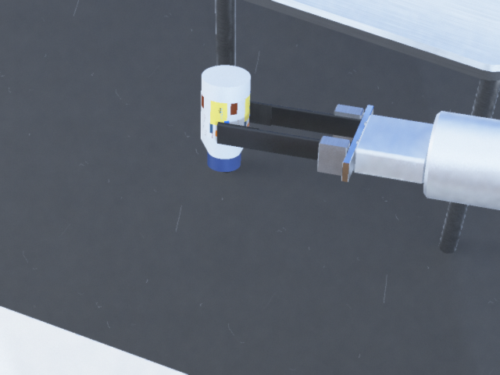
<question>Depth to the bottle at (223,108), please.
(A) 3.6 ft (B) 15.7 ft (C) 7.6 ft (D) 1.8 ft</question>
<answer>A</answer>
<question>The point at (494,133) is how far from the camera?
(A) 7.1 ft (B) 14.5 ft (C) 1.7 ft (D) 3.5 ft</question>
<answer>D</answer>
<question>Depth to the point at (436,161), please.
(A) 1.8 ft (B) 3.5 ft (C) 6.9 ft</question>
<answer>B</answer>
